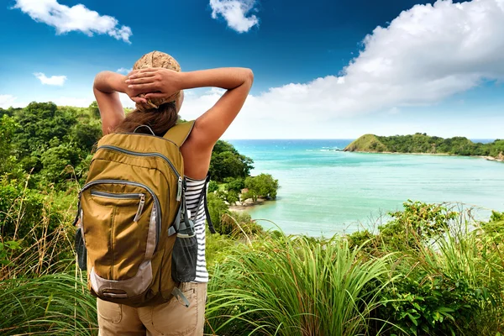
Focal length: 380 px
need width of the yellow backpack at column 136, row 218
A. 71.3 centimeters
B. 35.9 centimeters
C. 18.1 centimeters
B

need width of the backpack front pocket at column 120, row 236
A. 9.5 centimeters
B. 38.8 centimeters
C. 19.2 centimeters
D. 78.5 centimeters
C

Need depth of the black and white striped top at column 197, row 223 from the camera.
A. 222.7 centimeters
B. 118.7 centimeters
B

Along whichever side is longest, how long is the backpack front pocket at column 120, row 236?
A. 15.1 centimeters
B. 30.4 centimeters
B

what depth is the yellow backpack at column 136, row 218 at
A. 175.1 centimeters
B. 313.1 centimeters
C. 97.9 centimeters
C

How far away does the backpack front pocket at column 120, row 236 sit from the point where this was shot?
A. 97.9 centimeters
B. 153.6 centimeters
A

